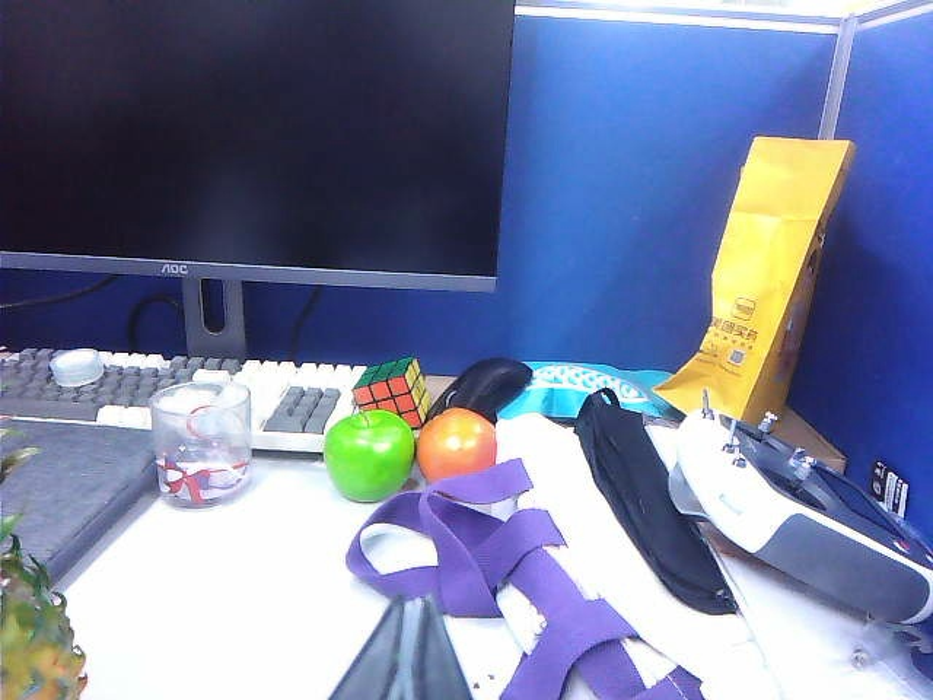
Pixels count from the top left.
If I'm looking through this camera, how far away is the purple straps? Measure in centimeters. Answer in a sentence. It's about 46 centimetres away.
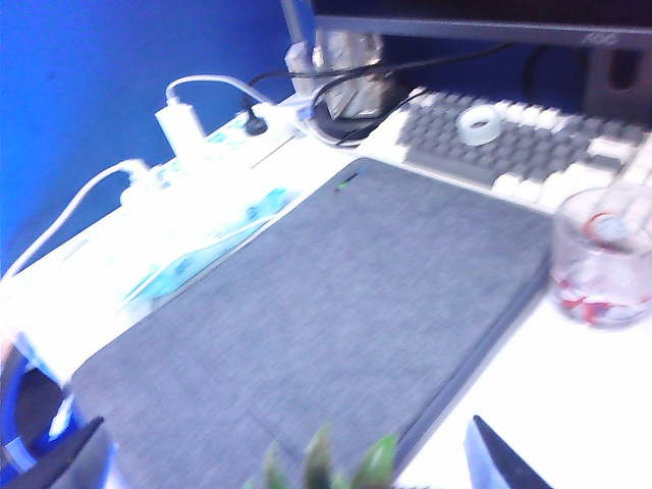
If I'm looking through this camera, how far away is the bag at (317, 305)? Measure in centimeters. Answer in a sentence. It's about 43 centimetres away.
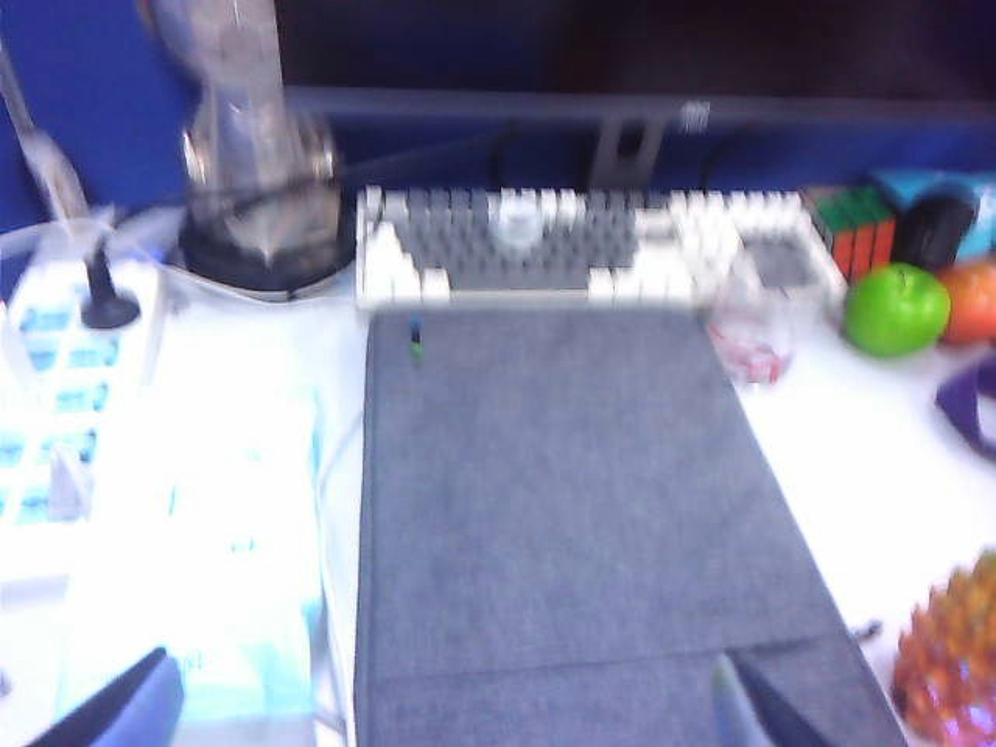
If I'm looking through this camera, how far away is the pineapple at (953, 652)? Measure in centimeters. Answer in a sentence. It's about 35 centimetres away.
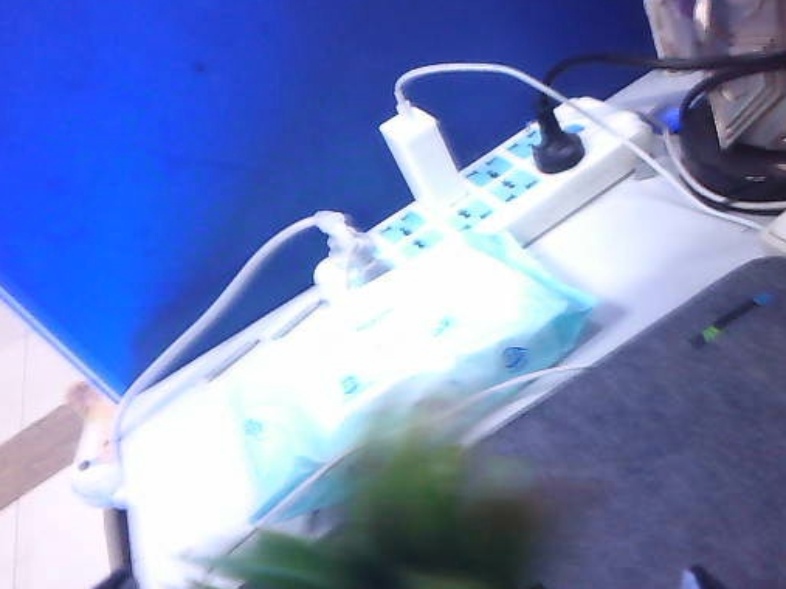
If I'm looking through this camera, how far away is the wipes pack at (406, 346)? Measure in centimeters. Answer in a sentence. It's about 42 centimetres away.
